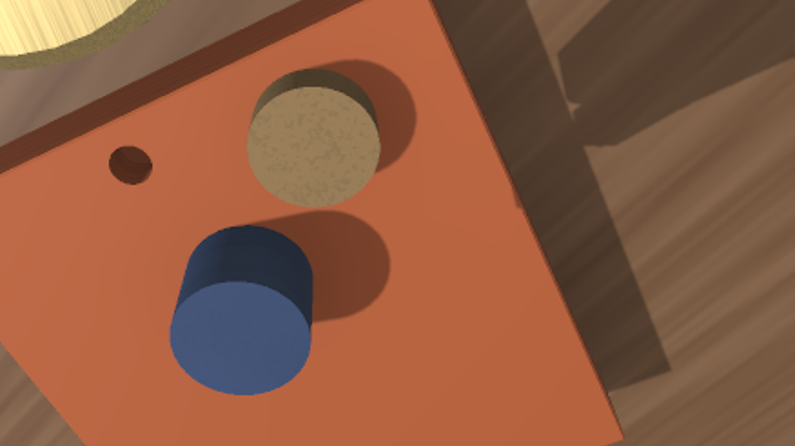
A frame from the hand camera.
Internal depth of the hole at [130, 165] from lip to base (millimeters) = 10
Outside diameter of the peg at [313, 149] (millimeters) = 24
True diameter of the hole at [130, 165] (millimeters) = 9
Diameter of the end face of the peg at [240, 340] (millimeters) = 27
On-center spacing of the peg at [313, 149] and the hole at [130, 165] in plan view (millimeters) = 37
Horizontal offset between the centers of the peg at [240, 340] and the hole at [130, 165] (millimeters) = 35
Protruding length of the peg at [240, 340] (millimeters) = 21
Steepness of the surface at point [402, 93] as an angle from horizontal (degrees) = 0
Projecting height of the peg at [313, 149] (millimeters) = 9
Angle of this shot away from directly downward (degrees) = 30
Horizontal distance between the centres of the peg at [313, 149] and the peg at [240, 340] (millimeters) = 38
